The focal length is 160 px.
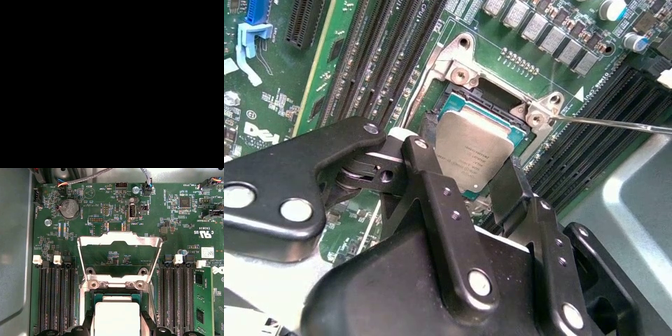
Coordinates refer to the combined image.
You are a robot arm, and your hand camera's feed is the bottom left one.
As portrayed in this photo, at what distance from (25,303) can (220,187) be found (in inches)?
9.36

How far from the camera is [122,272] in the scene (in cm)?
16.6

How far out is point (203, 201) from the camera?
0.554 ft

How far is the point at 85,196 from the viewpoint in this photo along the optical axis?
0.170 metres

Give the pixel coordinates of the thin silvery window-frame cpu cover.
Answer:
[120, 237]

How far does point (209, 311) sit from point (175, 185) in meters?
0.128

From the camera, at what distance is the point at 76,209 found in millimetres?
163

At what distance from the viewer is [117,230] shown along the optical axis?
0.168 metres

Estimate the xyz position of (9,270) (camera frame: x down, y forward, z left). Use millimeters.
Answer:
(16, 133, 89)

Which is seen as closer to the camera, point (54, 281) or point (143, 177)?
point (54, 281)

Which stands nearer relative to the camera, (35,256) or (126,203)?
(35,256)

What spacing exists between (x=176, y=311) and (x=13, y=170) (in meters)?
0.204

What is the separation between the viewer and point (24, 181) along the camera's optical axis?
0.154 m

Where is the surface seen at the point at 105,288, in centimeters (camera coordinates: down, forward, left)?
(3.6, 16.0, 0.6)

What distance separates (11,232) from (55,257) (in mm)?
44

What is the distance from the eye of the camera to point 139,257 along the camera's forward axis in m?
0.166

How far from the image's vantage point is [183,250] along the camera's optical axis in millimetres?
158
